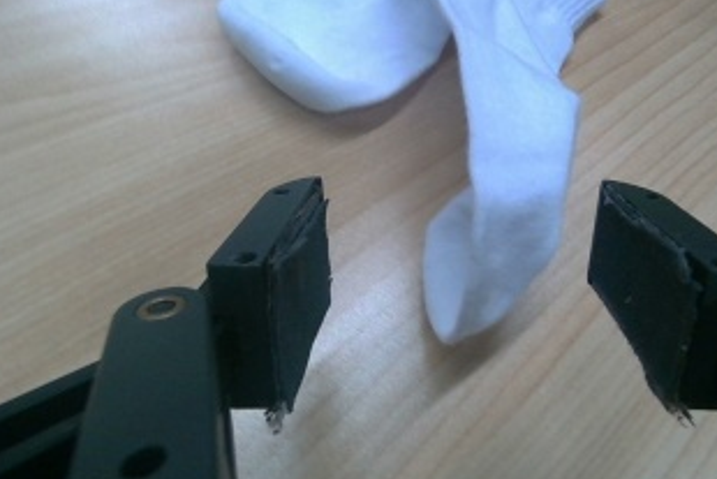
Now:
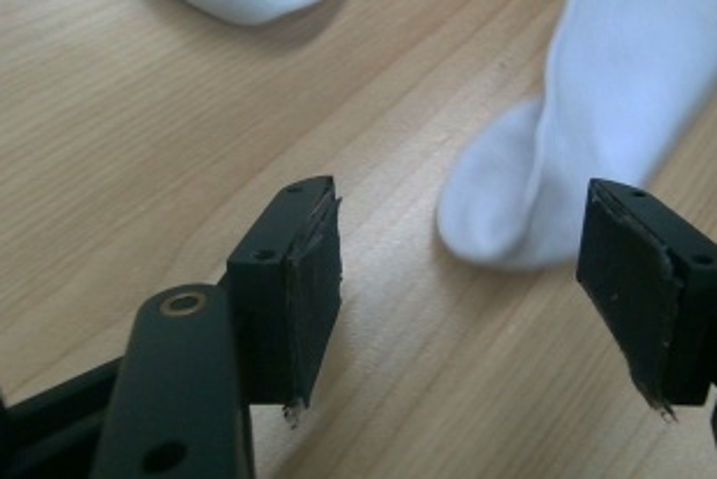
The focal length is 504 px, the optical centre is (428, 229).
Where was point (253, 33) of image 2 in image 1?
[325, 119]
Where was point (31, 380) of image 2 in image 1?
hidden
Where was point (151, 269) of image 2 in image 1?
hidden
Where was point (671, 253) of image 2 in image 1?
on the gripper
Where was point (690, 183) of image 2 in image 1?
hidden
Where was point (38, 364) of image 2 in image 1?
hidden
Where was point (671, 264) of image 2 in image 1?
on the gripper
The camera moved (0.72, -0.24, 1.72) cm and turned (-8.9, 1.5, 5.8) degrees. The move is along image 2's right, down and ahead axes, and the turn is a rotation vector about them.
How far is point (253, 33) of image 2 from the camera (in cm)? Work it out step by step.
In image 1: (325, 119)
Lens distortion: small
Without the rotation = (325, 119) rotated by (8.9, -1.5, -5.8) degrees = (291, 45)
Parallax in x = 291 − 253 = 38 px
Pixels from centre = 291 − 428 = -137 px
Depth = (focal length × move right − pixels from centre × move ahead) ÷ parallax = (504 × 0.72 − (-137) × 1.72) ÷ 38 = (362.88 − (-235.64)) ÷ 38 = 598.52 ÷ 38 = 15.8 cm
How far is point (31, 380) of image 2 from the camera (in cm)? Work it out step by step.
In image 1: hidden, so can't triangulate
Estimated depth ≈ 11.0 cm
